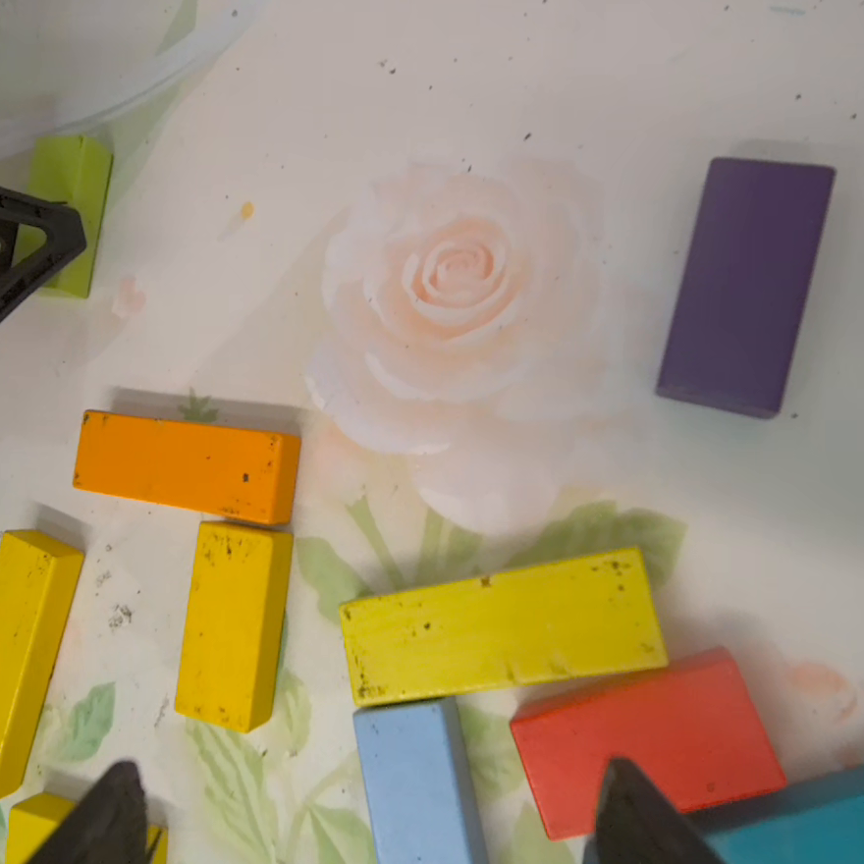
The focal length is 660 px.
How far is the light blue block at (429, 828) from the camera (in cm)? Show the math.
Physical span: about 3.1 cm
Endpoints: (374, 839), (480, 820)
Apparent span = sqrt((480 - 374)^2 + (839 - 820)^2) = 108 px
Distance = focal length * physical span / apparent span = 660 * 3.1 / 108 = 18.9 cm
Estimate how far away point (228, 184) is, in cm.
25.5
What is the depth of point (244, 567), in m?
0.22
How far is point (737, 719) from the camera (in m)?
0.16
